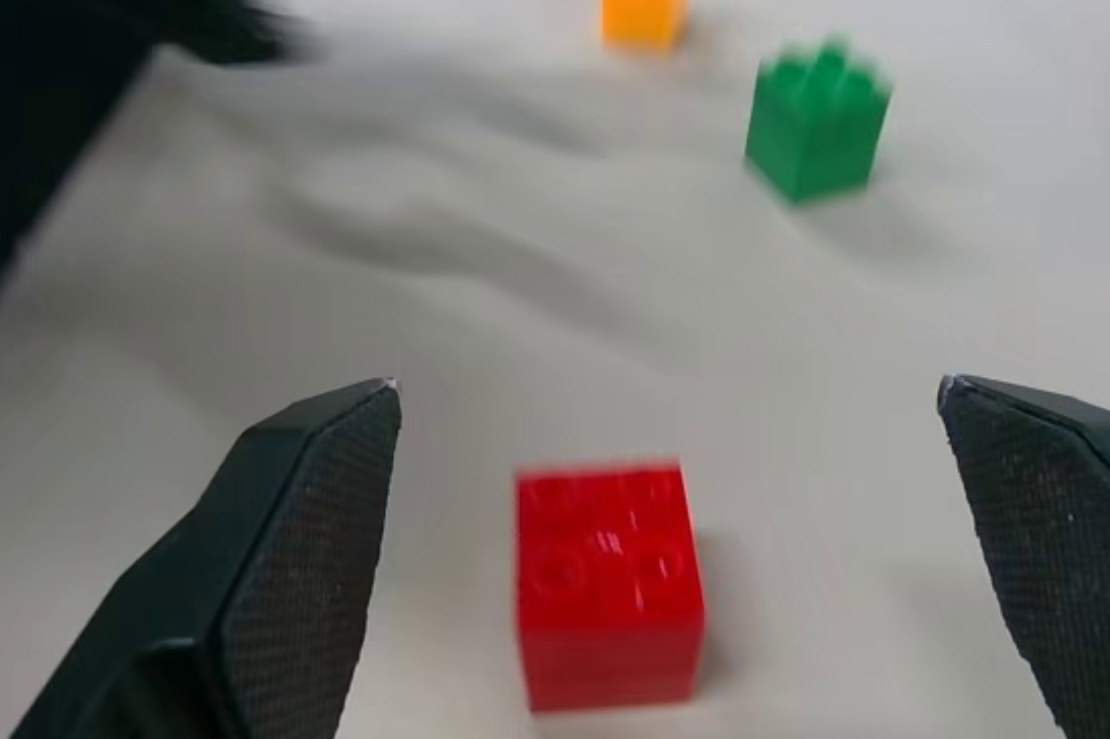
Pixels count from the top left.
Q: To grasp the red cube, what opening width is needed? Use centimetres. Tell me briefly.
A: It's about 3.1 centimeters across.
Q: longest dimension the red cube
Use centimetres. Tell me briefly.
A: close to 4.7 centimeters
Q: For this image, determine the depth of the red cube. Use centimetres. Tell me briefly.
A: About 13.2 centimeters.
